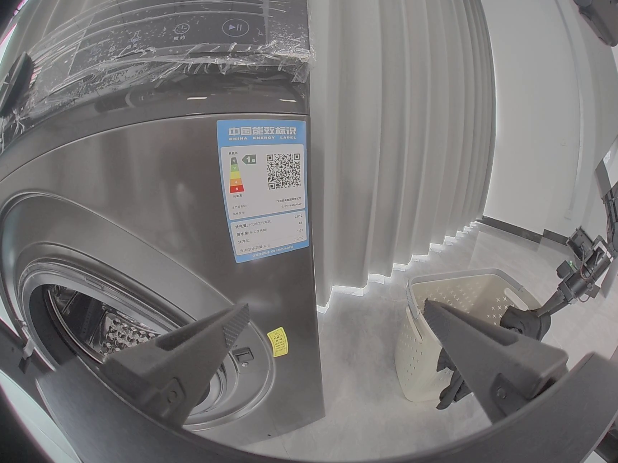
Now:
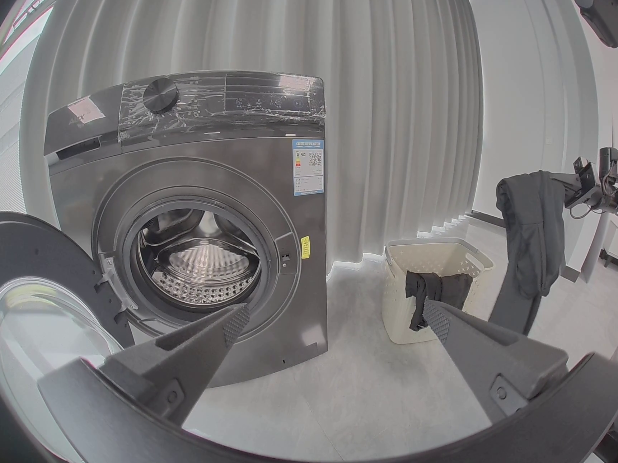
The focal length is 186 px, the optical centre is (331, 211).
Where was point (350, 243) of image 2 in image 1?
[353, 265]
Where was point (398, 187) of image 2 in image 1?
[410, 195]
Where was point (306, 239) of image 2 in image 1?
[278, 331]
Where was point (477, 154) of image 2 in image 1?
[489, 155]
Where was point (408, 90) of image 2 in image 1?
[423, 77]
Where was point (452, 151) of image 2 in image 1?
[467, 151]
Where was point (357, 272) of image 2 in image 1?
[361, 298]
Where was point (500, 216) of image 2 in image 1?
[514, 224]
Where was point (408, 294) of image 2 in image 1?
[441, 368]
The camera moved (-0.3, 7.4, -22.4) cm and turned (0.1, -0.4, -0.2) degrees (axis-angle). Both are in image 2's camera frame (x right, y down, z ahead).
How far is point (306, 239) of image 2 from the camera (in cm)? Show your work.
In image 1: (278, 331)
Lens distortion: too large to triangulate
Depth by eye ~ 40.4 cm
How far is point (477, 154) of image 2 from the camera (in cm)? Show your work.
In image 1: (489, 155)
Lens distortion: too large to triangulate
Depth by eye ~ 176.0 cm
